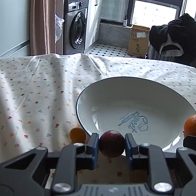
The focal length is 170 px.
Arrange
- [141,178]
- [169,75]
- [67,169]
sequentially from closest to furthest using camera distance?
[67,169], [141,178], [169,75]

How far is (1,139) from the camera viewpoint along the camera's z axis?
239 millimetres

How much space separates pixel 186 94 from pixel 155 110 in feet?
0.437

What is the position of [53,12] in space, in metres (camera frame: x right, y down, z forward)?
(-0.351, -0.648, 1.166)

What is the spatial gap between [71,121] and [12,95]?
0.152 metres

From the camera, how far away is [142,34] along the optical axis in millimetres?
2313

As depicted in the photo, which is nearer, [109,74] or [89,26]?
[109,74]

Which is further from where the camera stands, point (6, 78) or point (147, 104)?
point (6, 78)

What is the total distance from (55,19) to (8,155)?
1.221 metres

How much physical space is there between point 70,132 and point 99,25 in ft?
9.144

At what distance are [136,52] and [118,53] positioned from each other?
27.8 cm

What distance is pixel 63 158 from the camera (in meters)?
0.084

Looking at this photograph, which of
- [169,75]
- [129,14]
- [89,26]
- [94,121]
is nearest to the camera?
[94,121]

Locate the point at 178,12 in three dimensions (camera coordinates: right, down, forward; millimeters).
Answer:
(1282, -1391, 2317)

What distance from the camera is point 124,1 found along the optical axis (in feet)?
8.210

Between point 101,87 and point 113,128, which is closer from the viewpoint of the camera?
point 113,128

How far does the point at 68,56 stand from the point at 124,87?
9.08 inches

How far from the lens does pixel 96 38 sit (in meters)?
2.773

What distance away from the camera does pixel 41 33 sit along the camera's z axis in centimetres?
114.0

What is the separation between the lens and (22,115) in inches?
11.44

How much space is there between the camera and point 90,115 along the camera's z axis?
0.280 meters

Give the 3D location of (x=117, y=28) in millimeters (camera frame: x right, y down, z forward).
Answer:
(305, -1148, 2655)

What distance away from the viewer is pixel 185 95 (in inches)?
15.19
